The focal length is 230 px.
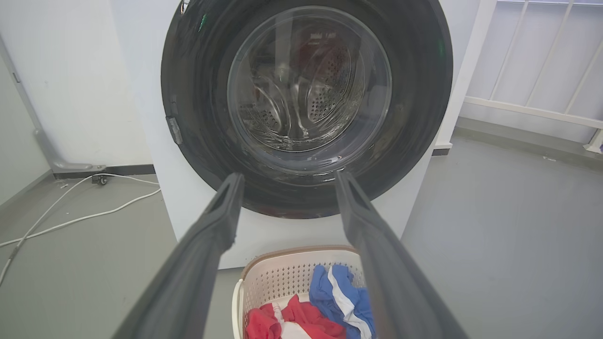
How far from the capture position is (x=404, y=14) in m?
0.342

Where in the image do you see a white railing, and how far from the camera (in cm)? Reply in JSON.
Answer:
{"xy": [544, 112], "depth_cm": 141.5}

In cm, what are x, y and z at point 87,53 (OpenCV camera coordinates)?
(-76.3, -39.7, 80.0)

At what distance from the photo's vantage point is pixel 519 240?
2.514 feet

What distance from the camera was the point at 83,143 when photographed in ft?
3.157

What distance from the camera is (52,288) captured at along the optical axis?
1.924ft

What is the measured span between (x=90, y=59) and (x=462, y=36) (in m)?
1.143

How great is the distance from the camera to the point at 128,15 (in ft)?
1.069

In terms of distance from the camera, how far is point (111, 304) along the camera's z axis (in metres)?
0.559

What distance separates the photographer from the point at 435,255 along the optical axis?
71.2 centimetres

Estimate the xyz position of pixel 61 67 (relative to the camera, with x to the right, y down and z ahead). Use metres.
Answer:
(-0.876, -0.355, 0.807)

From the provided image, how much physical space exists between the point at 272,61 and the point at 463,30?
352 mm

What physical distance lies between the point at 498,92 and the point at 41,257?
2.470 metres

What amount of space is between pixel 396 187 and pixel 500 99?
5.251 feet

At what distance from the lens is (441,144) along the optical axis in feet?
4.166

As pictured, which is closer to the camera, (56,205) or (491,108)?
(56,205)

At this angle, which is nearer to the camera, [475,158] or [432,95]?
[432,95]

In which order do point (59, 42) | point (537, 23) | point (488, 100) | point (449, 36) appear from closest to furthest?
point (449, 36), point (59, 42), point (537, 23), point (488, 100)
